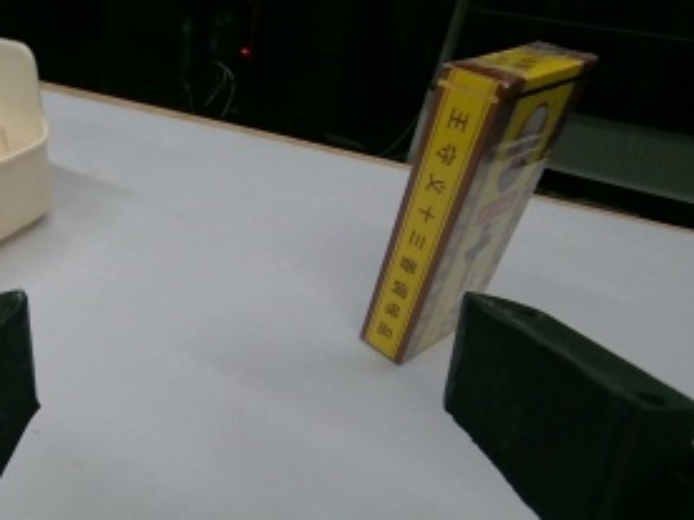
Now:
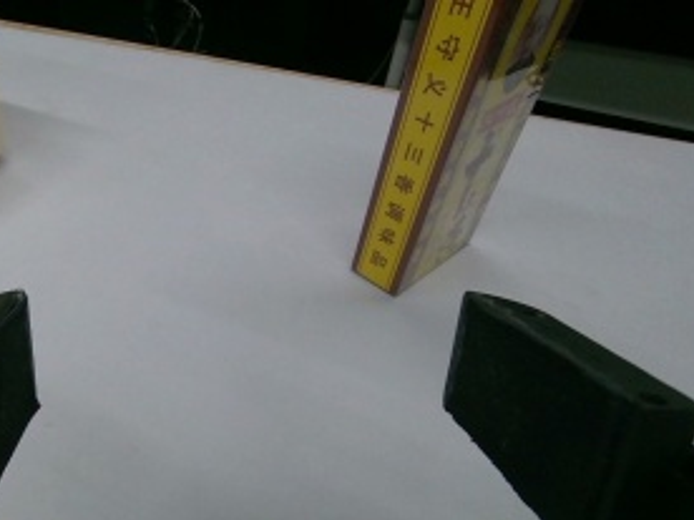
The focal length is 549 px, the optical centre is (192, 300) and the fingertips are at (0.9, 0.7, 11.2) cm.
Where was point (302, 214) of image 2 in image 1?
[318, 284]
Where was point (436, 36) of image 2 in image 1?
[436, 144]
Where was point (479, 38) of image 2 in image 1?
[473, 148]
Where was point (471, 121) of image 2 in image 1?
[467, 216]
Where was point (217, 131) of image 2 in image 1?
[243, 201]
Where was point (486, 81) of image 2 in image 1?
[481, 183]
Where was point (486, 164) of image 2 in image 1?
[485, 251]
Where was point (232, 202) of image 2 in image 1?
[252, 268]
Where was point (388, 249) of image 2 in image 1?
[393, 322]
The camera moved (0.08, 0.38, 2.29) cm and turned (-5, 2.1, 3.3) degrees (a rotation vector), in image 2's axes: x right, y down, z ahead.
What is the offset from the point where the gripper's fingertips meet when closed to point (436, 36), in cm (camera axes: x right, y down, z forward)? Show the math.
Same point in image 1: (436, 144)
Lens distortion: small
Without the rotation = (436, 144) rotated by (5, -2.1, -3.3) degrees = (408, 80)
Disparity in y = 80 - 36 = 44 px
Pixels from centre = 80 - 300 = -220 px
Depth = (focal length · move down - pixels from centre · move ahead) / disparity = (549 · 0.38 - (-220) · 2.29) / 44 = (208.62 - (-503.8)) / 44 = 712.42 / 44 = 16.2 cm
Right of the camera = (x - centre x) · depth / focal length = (436 - 192) · 16.2 / 549 = 7.2 cm
Down from the camera = (y - centre y) · depth / focal length = (36 - 300) · 16.2 / 549 = -7.8 cm
Offset = (right, down, depth) - fingertips = (7.2, -7.8, 16.2) - (0.9, 0.7, 11.2) = (6.3, -8.5, 5.0) cm
If I closed now, would that point be between the fingertips? no
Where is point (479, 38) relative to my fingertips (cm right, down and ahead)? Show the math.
Same point in image 1: (473, 148)
Lens distortion: small
Without the rotation = (473, 148) rotated by (5, -2.1, -3.3) degrees = (445, 83)
Disparity in y = 83 - 38 = 45 px
Pixels from centre = 83 - 300 = -217 px
Depth = (focal length · move down - pixels from centre · move ahead) / disparity = (549 · 0.38 - (-217) · 2.29) / 45 = (208.62 - (-496.93)) / 45 = 705.55 / 45 = 15.7 cm
Right of the camera = (x - centre x) · depth / focal length = (479 - 192) · 15.7 / 549 = 8.2 cm
Down from the camera = (y - centre y) · depth / focal length = (38 - 300) · 15.7 / 549 = -7.5 cm
Offset = (right, down, depth) - fingertips = (8.2, -7.5, 15.7) - (0.9, 0.7, 11.2) = (7.3, -8.2, 4.5) cm
If I closed now, would that point be between the fingertips? no
